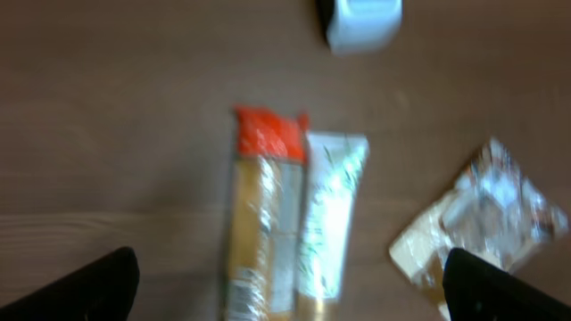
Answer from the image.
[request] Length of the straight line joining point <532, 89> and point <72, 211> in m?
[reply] That's roughly 0.667m.
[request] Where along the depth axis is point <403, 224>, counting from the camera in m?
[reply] Looks like 0.388m.
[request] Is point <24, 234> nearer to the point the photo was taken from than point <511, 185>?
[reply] Yes
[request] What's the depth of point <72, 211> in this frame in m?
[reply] It's roughly 0.306m from the lens.
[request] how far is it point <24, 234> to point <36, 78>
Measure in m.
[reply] ~0.166m
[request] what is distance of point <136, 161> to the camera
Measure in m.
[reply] Depth: 0.325m.
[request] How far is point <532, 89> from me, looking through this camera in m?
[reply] 0.464m from the camera.
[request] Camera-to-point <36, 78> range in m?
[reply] I'd say 0.312m.
